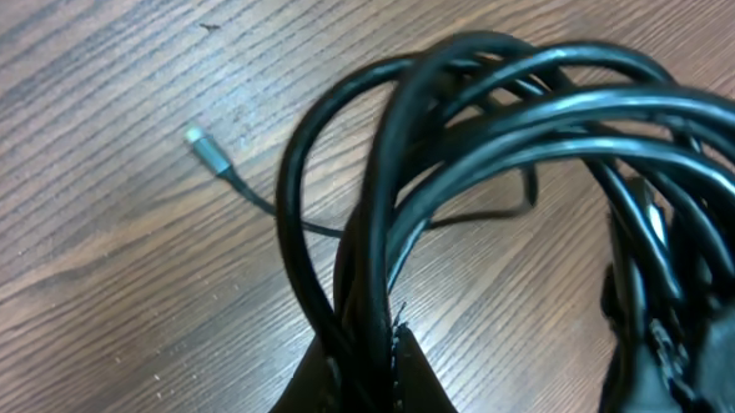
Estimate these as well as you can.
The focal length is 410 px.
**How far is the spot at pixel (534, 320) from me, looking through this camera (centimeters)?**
approx. 31.8 cm

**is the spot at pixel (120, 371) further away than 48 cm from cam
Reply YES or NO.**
NO

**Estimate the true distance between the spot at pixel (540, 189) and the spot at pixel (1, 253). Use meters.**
approx. 0.336 m

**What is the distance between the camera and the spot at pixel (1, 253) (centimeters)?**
approx. 20.3 cm

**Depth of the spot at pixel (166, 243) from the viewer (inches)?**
approx. 9.0 in

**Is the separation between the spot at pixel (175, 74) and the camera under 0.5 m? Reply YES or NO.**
YES

